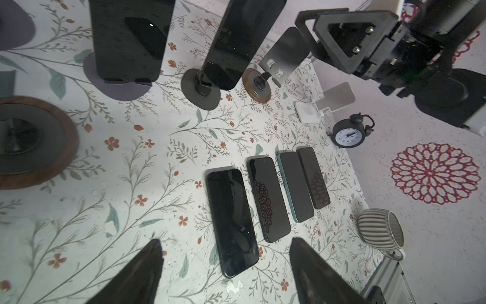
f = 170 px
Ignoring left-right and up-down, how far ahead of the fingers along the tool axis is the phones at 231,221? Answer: 5.3 inches
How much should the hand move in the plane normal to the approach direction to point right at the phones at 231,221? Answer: right: 0.3 inches / down: 5.1 inches
